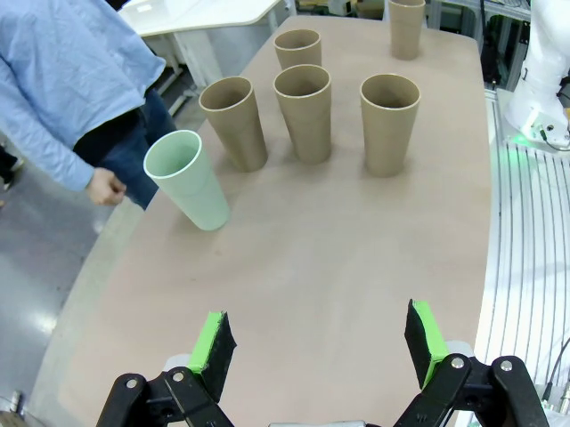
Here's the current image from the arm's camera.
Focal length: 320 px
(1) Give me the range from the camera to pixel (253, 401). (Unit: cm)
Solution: Approximately 38.2 cm.
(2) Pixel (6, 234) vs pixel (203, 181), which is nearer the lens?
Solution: Pixel (203, 181).
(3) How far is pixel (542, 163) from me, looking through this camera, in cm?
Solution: Approximately 64.9 cm.
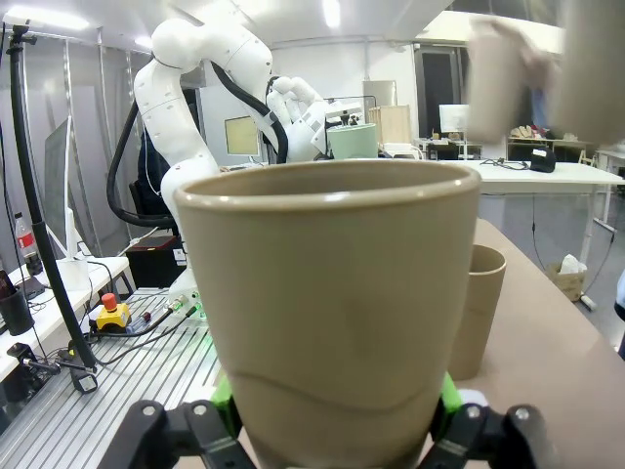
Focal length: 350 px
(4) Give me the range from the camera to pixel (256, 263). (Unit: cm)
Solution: Approximately 6.7 cm.
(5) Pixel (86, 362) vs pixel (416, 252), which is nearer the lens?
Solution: Pixel (416, 252).
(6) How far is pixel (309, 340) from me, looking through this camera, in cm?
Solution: Approximately 7.2 cm.
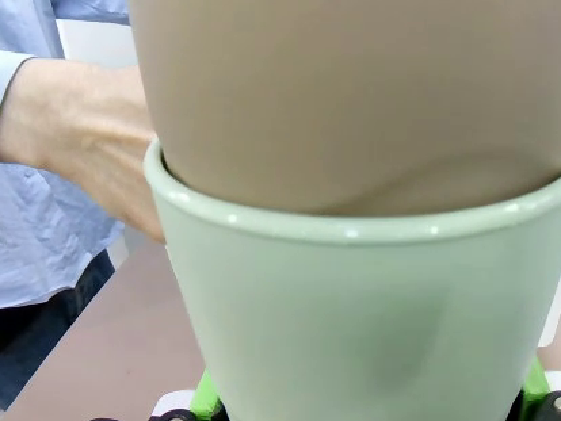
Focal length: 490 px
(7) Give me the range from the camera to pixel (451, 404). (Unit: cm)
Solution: Approximately 7.9 cm.
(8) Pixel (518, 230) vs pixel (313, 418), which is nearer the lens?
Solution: Pixel (518, 230).
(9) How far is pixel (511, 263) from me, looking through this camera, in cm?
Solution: Approximately 6.4 cm.
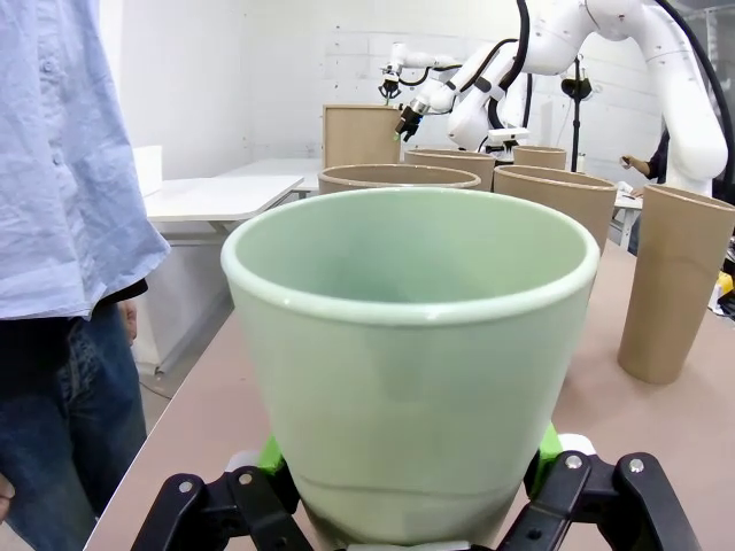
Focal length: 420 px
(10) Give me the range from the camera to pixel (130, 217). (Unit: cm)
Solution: Approximately 39.7 cm.
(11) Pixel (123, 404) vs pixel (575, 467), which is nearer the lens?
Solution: Pixel (575, 467).
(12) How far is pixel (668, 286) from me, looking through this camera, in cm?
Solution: Approximately 26.6 cm.
